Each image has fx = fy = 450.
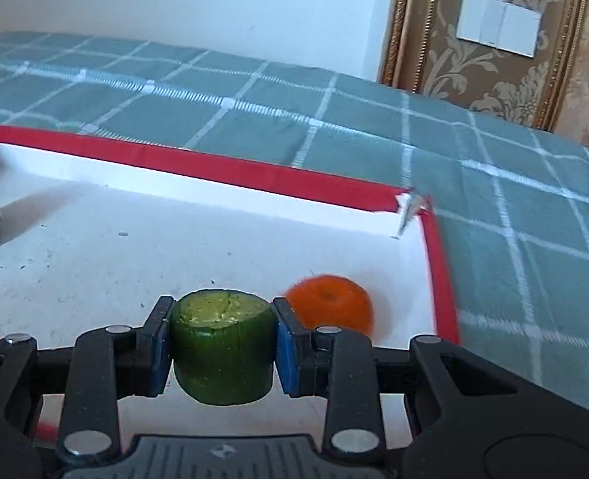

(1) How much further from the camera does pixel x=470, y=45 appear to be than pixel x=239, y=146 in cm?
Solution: 34.8 cm
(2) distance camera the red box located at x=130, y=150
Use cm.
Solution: 27.7 cm
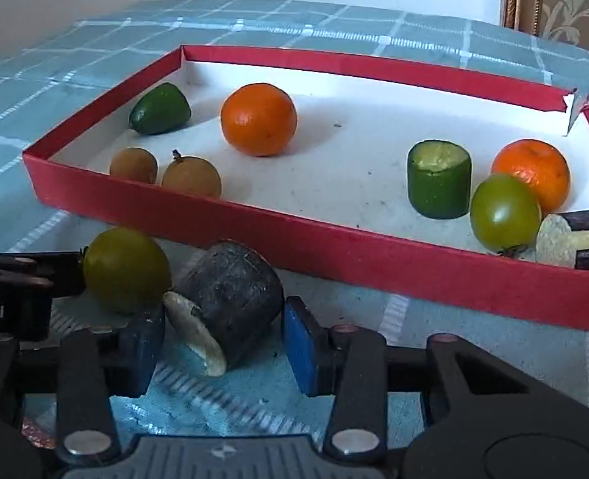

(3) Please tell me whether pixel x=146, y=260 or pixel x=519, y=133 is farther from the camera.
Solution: pixel x=519, y=133
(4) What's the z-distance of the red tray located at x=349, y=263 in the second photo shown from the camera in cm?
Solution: 17.5 cm
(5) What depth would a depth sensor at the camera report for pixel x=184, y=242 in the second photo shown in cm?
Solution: 20.2 cm
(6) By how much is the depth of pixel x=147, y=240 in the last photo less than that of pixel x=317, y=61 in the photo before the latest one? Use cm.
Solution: 63.4 cm
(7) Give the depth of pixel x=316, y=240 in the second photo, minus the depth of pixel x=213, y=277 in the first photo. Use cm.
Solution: -6.8 cm
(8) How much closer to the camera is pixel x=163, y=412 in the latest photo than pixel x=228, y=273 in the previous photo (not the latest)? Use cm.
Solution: 10.3 cm
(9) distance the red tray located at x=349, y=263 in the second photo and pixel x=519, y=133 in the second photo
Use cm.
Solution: 19.0 cm
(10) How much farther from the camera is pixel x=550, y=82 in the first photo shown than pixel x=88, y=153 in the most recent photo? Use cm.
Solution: 50.6 cm
